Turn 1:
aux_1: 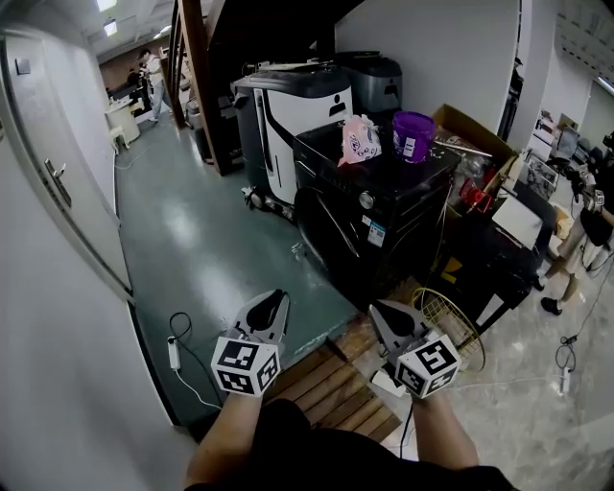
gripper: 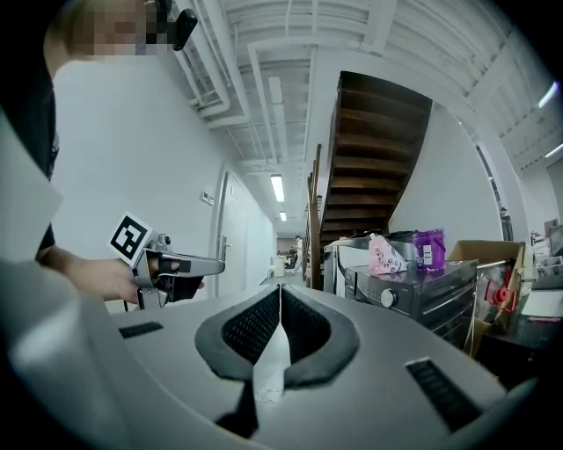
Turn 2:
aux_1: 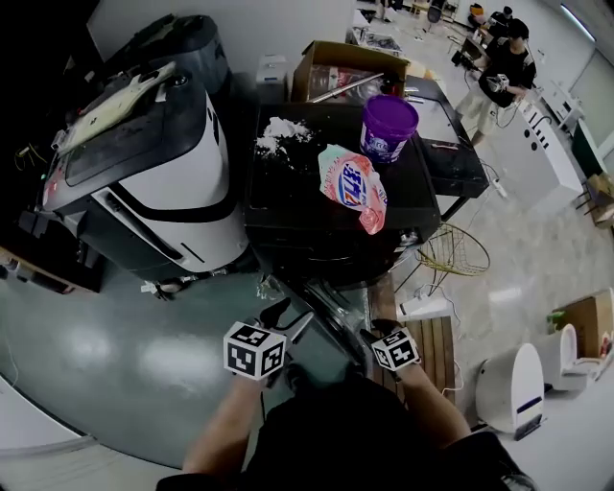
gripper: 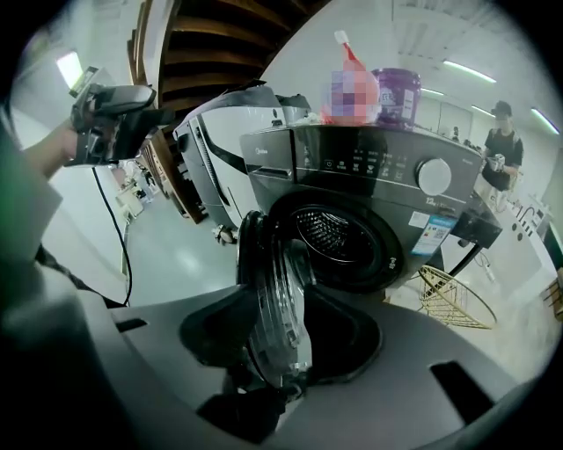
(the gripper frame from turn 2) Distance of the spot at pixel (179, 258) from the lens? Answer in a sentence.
Along the camera's viewing axis, the spot at pixel (179, 258) is 1.17 metres out.
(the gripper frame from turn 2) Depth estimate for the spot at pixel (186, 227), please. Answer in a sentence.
Seen from the camera, the spot at pixel (186, 227) lies at a depth of 1.53 metres.
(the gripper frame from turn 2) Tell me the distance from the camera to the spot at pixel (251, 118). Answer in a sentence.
The range from the camera to the spot at pixel (251, 118) is 0.52 metres.
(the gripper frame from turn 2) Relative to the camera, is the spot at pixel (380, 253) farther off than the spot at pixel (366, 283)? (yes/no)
no
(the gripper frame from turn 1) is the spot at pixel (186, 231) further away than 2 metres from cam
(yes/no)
no
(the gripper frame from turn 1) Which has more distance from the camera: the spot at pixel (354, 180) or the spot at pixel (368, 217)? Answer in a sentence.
Between the spot at pixel (368, 217) and the spot at pixel (354, 180), the more distant from the lens is the spot at pixel (368, 217).
